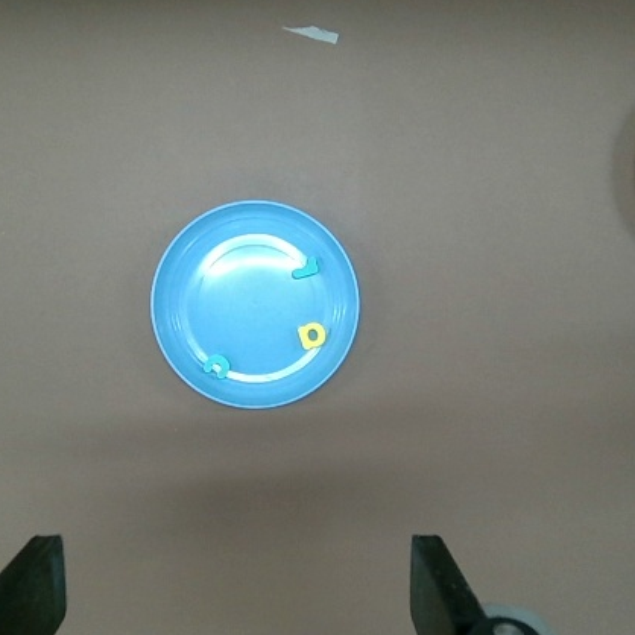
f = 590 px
Measured at the fingertips, my distance to the blue plate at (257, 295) is 42 cm.
